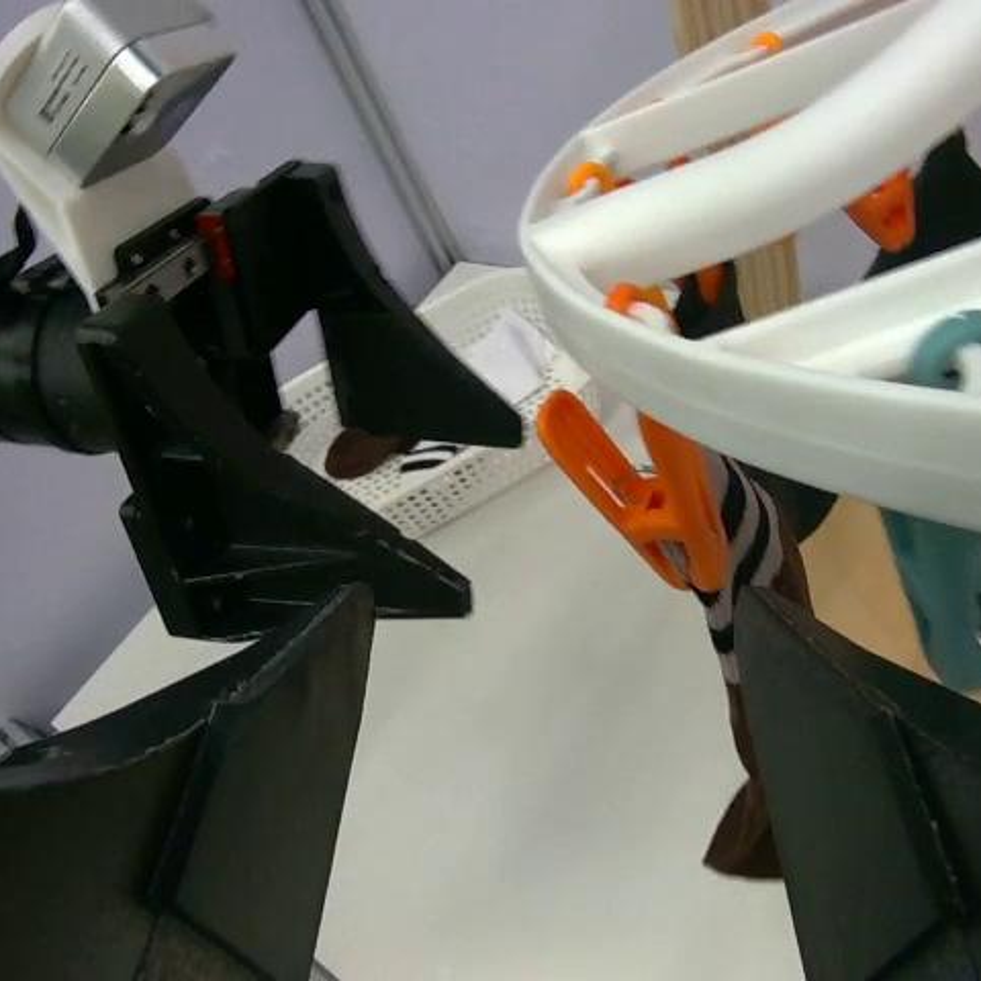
### How far forward, along the gripper's axis, is the orange clip at (883, 213) from the tips of the jaws? Answer in cm.
16.8 centimeters

### Left or right of the claw is the orange clip at (883, 213)?
right

